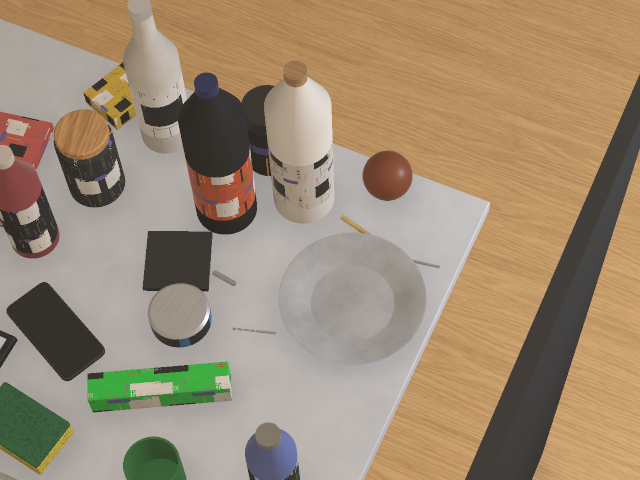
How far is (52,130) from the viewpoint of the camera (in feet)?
6.87

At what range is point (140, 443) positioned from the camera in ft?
5.84

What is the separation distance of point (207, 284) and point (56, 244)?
23.0 cm

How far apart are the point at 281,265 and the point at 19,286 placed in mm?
369

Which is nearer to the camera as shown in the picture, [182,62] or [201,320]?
[201,320]

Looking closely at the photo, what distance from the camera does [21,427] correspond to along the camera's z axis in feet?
6.02

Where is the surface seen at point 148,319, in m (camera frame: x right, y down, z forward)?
(-0.233, 0.108, 1.909)

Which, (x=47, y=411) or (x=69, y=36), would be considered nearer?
(x=47, y=411)

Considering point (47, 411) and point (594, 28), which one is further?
point (594, 28)

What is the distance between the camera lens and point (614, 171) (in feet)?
4.88

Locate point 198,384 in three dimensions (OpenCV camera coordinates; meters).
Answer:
(-0.160, 0.190, 1.846)

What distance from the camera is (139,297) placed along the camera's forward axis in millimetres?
1959

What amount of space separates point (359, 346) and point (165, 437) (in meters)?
0.29

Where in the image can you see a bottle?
[300,146]

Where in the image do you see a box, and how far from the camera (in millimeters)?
[112, 98], 2090 millimeters

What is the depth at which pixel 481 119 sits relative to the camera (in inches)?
122.46

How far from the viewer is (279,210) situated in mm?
2011

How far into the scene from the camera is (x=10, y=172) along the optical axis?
1835 mm

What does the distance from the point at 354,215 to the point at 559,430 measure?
0.94m
